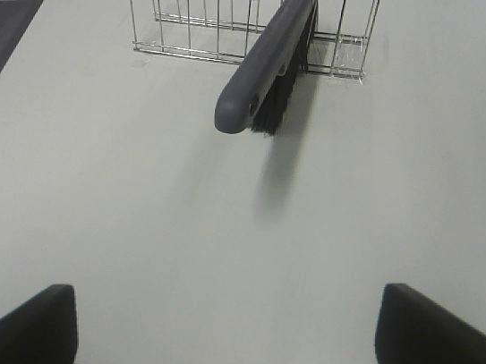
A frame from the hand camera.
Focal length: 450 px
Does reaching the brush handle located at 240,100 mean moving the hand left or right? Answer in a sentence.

To reach the brush handle located at 240,100, the hand has to go right.

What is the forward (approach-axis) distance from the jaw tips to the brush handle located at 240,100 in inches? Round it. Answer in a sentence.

The forward distance from the fingertips along the gripper's pointing direction to the brush handle located at 240,100 is 9 inches.

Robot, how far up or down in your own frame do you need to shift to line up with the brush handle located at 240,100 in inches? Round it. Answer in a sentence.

The gripper's vertical error to the brush handle located at 240,100, expressed in its own frame, is 1 inch up.

